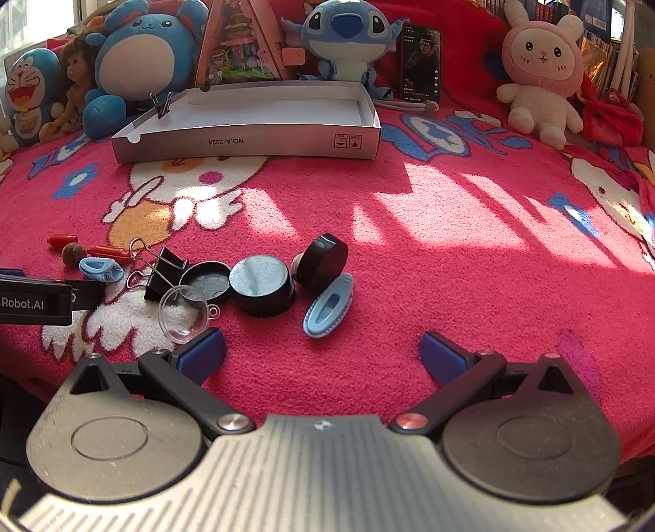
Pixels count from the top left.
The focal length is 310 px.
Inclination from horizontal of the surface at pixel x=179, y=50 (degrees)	76°
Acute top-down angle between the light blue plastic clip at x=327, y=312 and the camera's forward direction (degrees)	35°
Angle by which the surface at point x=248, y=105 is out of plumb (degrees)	88°
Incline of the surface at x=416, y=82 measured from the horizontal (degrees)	68°
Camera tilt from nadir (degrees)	43°
